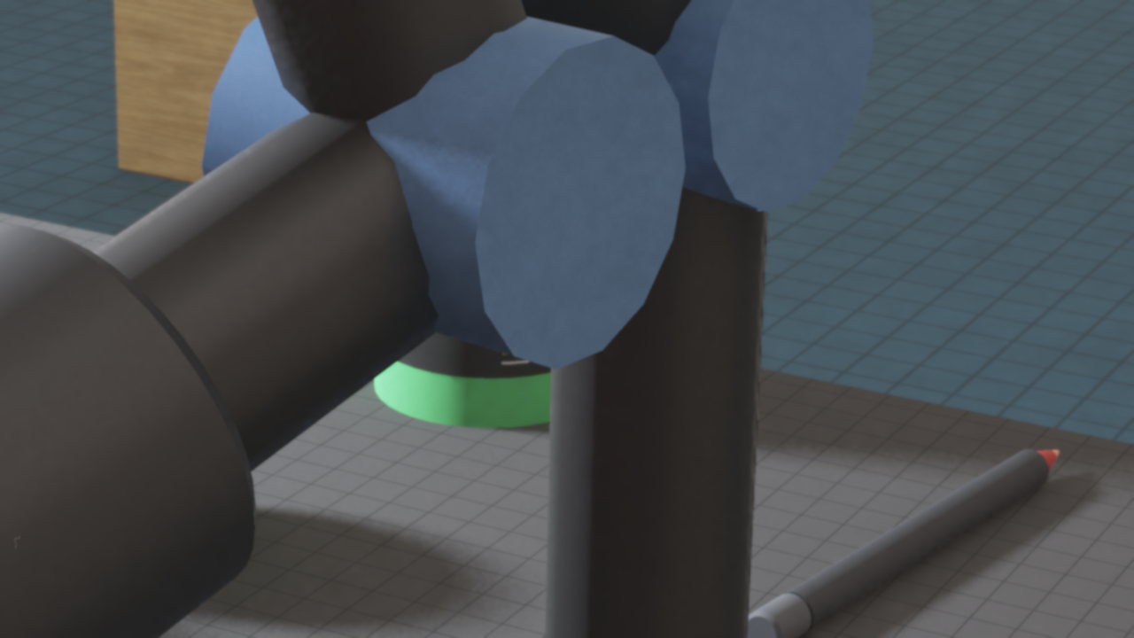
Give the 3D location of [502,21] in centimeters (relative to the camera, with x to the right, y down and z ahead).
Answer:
(-1.0, -4.6, 46.8)

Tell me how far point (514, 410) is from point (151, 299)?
0.424 metres

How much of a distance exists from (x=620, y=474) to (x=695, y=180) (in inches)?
2.49

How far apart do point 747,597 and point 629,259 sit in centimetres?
13.8

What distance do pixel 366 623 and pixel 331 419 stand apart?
0.132 m

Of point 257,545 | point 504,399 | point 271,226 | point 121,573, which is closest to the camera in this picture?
point 121,573

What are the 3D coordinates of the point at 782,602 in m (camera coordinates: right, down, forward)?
(0.052, 0.068, 0.731)

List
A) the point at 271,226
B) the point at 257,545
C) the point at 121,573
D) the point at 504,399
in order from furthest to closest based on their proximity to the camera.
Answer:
the point at 504,399 → the point at 257,545 → the point at 271,226 → the point at 121,573

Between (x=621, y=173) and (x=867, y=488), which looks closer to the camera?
(x=621, y=173)

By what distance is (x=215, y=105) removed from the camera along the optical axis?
48.2cm

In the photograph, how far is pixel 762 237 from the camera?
57.4 centimetres

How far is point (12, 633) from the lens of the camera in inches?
15.95

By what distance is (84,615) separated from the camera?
41.4cm

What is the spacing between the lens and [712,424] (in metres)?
0.575

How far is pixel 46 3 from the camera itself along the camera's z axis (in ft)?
13.861

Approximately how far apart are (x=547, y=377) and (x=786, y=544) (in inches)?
4.06

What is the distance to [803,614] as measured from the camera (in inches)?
28.80

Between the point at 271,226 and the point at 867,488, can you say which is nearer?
the point at 271,226

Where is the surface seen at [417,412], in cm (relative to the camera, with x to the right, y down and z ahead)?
(-4.3, 2.7, 86.4)

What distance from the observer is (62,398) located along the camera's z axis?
0.412 meters

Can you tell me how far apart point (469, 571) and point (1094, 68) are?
3362mm

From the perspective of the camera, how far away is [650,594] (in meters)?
0.585
